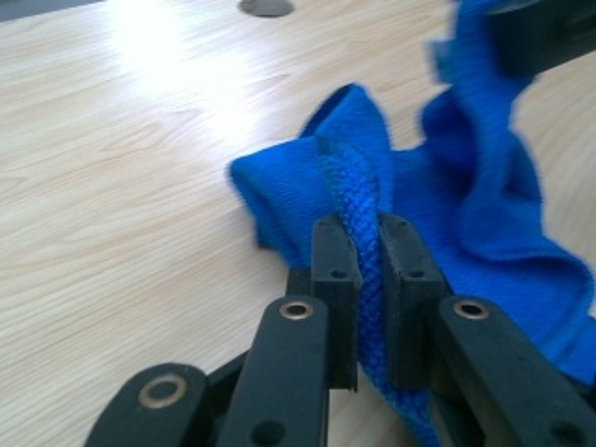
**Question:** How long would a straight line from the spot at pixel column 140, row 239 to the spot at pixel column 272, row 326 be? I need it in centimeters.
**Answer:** Roughly 13.5 centimeters in a straight line.

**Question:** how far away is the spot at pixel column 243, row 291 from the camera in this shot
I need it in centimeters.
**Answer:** The camera is 16.6 centimeters from the spot at pixel column 243, row 291.

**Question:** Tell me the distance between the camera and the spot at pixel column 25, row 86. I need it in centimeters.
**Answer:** Somewhere near 25.8 centimeters.

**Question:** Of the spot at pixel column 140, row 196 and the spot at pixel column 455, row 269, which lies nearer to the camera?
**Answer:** That's the spot at pixel column 455, row 269.

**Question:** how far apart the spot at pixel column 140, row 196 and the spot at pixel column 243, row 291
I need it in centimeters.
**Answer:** Somewhere around 7.5 centimeters.

